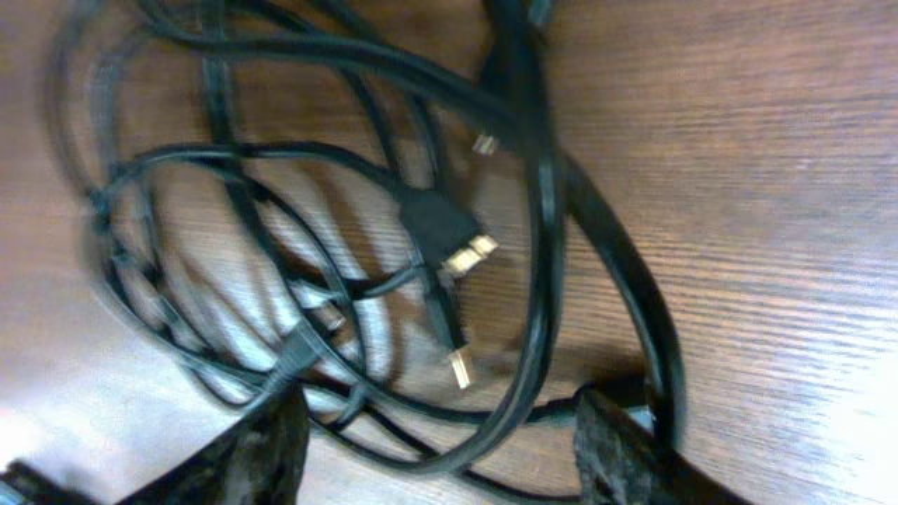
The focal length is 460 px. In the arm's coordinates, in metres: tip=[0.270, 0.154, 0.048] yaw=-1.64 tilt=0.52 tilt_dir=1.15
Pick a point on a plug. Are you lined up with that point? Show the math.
Plug: pixel (442, 223)
Going straight down, the gripper lands at: (536, 316)
Offset right in the picture ≈ -0.030 m
Offset up in the picture ≈ 0.029 m
Picture right, in the arm's axes = (cos(yaw), sin(yaw)) = (cos(-1.64), sin(-1.64)) = (-0.069, -0.998)
Picture up, in the arm's axes = (-sin(yaw), cos(yaw)) = (0.998, -0.069)
Move = offset right * picture right + offset up * picture up = -0.030 * (-0.069, -0.998) + 0.029 * (0.998, -0.069) = (0.031, 0.028) m
Target = tip + move = (0.270, 0.154) + (0.031, 0.028) = (0.301, 0.182) m
Length of the move = sqrt(0.031^2 + 0.028^2) = 0.042 m
Lined up (within 0.02 m)? 0.042 >= 0.02, so no
